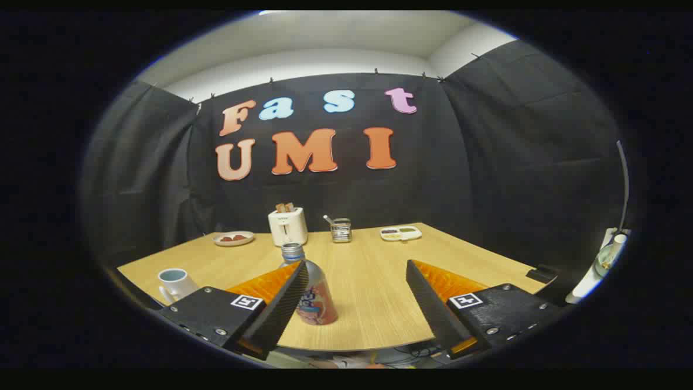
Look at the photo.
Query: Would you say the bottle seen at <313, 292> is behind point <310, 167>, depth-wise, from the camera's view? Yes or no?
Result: no
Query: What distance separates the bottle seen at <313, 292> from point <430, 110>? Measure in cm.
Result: Point <430, 110> lies at a distance from the bottle seen at <313, 292> of about 117.8 cm.
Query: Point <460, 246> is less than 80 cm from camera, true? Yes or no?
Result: yes
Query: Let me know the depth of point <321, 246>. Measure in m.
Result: Along the camera's viewing axis, point <321, 246> is 0.714 m out.
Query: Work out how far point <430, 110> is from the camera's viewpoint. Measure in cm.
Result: From the viewpoint of this photo, point <430, 110> is 95.5 cm away.
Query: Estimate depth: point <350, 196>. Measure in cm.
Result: The distance from the camera to point <350, 196> is 97.7 cm.
